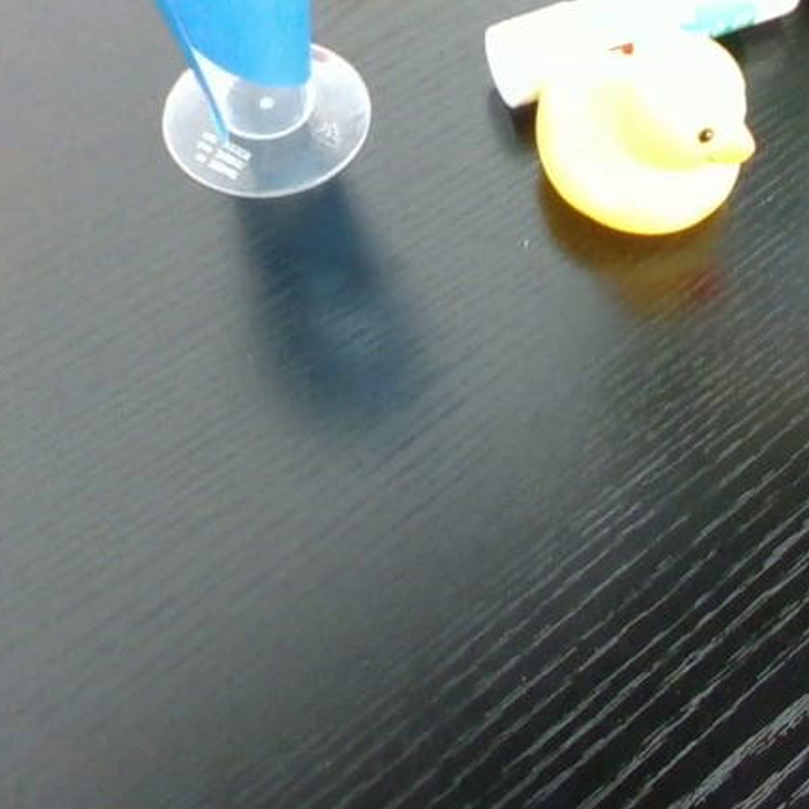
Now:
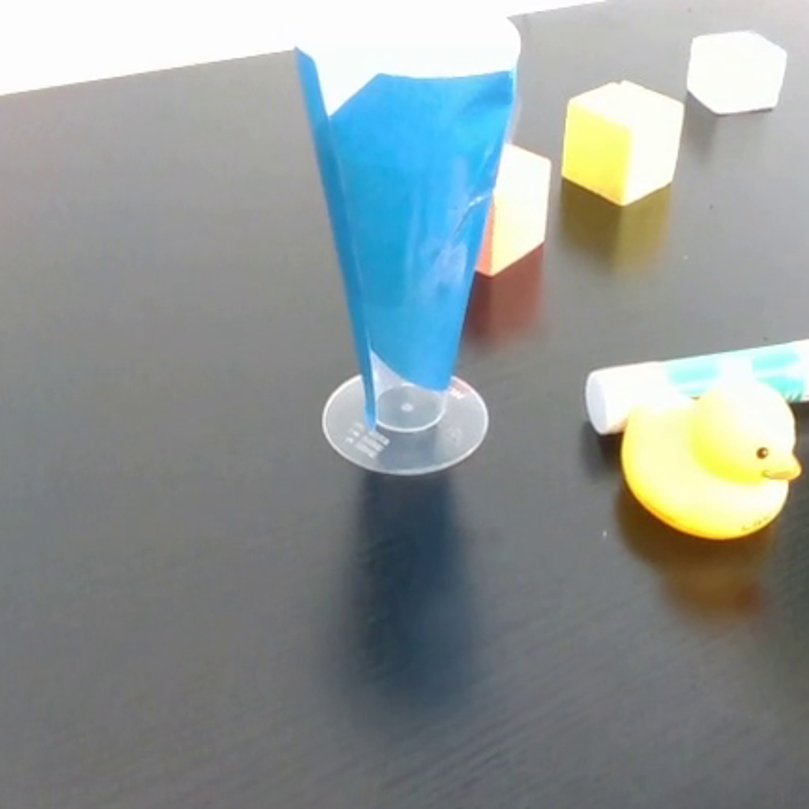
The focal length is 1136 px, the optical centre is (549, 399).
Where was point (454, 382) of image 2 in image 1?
[320, 57]
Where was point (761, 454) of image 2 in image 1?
[704, 137]
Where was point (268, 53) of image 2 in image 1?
out of view
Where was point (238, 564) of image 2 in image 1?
[93, 346]
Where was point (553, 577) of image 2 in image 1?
[470, 311]
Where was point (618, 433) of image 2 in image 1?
[531, 107]
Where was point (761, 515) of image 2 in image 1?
[709, 204]
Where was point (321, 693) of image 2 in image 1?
[216, 499]
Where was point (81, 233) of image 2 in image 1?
out of view
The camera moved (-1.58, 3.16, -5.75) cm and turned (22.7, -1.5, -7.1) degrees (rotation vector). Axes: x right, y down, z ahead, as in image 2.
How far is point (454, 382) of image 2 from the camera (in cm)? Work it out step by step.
Same point in image 1: (320, 57)
Lens distortion: small
Corrected for the turn = (320, 57) rotated by (-22.7, 1.5, 7.1) degrees = (374, 494)
Shift in y = 494 − 382 = 112 px
Pixels from centre = 494 − 399 = 95 px
Depth = (focal length × move down − pixels from centre × move ahead) ÷ shift = (1136 × 3.16 − 95 × (-5.75)) ÷ 112 = (3589.76 − (-546.25)) ÷ 112 = 4136.01 ÷ 112 = 36.9 cm
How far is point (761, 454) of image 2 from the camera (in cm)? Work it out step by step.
Same point in image 1: (704, 137)
Lens distortion: small
Corrected for the turn = (704, 137) rotated by (-22.7, 1.5, 7.1) degrees = (736, 615)
Shift in y = 615 − 454 = 161 px
Pixels from centre = 615 − 399 = 216 px
Depth = (focal length × move down − pixels from centre × move ahead) ÷ shift = (1136 × 3.16 − 216 × (-5.75)) ÷ 161 = (3589.76 − (-1242)) ÷ 161 = 4831.76 ÷ 161 = 30.0 cm
